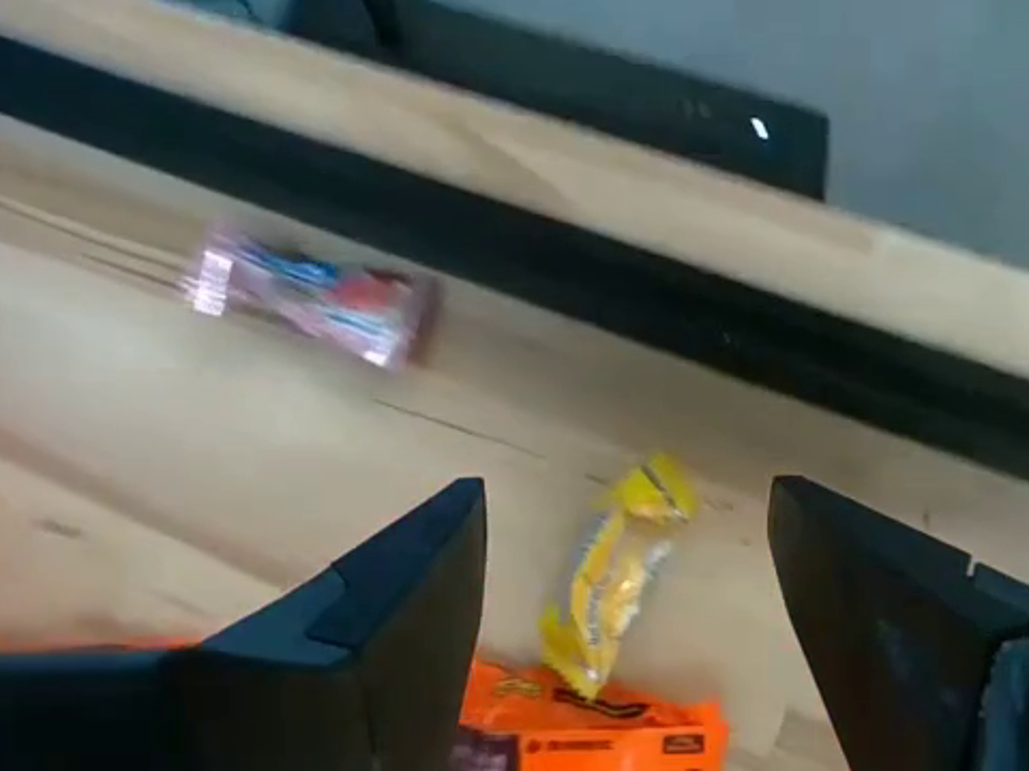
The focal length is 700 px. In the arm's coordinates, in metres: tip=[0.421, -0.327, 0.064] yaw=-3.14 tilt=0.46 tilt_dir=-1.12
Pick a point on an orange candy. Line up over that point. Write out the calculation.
Orange candy: pixel (584, 727)
Going straight down, the gripper lands at: (671, 481)
Offset right in the picture: about -0.018 m
Offset up in the picture: about -0.053 m
Picture right, in the arm's axes = (cos(yaw), sin(yaw)) = (cos(-3.14), sin(-3.14)) = (-1.000, -0.002)
Picture up, in the arm's axes = (-sin(yaw), cos(yaw)) = (0.002, -1.000)
Move = offset right * picture right + offset up * picture up = -0.018 * (-1.000, -0.002) + (-0.053) * (0.002, -1.000) = (0.018, 0.053) m
Goal = tip + move = (0.421, -0.327) + (0.018, 0.053) = (0.439, -0.274) m
Length of the move = sqrt(0.018^2 + 0.053^2) = 0.056 m
Lined up before the move (within 0.02 m)? 0.056 >= 0.02, so no
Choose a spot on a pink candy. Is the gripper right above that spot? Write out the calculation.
Pink candy: pixel (314, 300)
Going straight down, the gripper lands at: (671, 481)
Offset right in the picture: about -0.091 m
Offset up in the picture: about 0.044 m
Picture right, in the arm's axes = (cos(yaw), sin(yaw)) = (cos(-3.14), sin(-3.14)) = (-1.000, -0.002)
Picture up, in the arm's axes = (-sin(yaw), cos(yaw)) = (0.002, -1.000)
Move = offset right * picture right + offset up * picture up = -0.091 * (-1.000, -0.002) + 0.044 * (0.002, -1.000) = (0.091, -0.044) m
Goal = tip + move = (0.421, -0.327) + (0.091, -0.044) = (0.512, -0.371) m
Length of the move = sqrt(0.091^2 + (-0.044)^2) = 0.101 m
Lined up (within 0.02 m)? 0.101 >= 0.02, so no
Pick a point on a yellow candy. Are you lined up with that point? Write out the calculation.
Yellow candy: pixel (614, 568)
Going straight down, the gripper lands at: (671, 481)
Offset right in the picture: about -0.013 m
Offset up in the picture: about -0.020 m
Picture right, in the arm's axes = (cos(yaw), sin(yaw)) = (cos(-3.14), sin(-3.14)) = (-1.000, -0.002)
Picture up, in the arm's axes = (-sin(yaw), cos(yaw)) = (0.002, -1.000)
Move = offset right * picture right + offset up * picture up = -0.013 * (-1.000, -0.002) + (-0.020) * (0.002, -1.000) = (0.013, 0.020) m
Goal = tip + move = (0.421, -0.327) + (0.013, 0.020) = (0.434, -0.307) m
Length of the move = sqrt(0.013^2 + 0.020^2) = 0.024 m
Lined up (within 0.02 m)? 0.024 >= 0.02, so no
